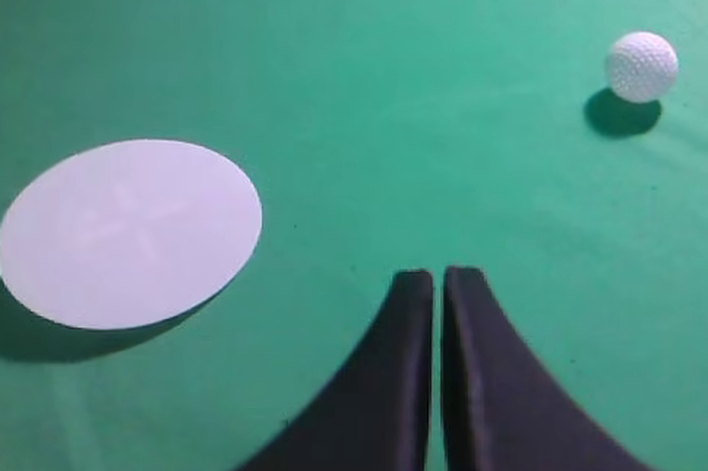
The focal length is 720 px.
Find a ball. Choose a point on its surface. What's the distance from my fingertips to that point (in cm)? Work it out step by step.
Where the fingertips would meet: pixel (442, 324), depth ≈ 12.0 cm
Ball: pixel (641, 68), depth ≈ 39.2 cm
Forward = object depth − fingertip depth = 39.2 − 12.0 = 27.2 cm
Right of the fingertips ≈ 11.3 cm
Down from the fingertips ≈ -6.8 cm
Total distance = √(forward² + right² + down²) = √(27.2² + 11.3² + (-6.8)²) = 30.2 cm
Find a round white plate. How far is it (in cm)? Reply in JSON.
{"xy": [133, 228], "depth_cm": 34.7}
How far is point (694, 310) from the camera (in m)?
0.31
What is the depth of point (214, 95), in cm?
43.4
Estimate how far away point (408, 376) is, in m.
0.08
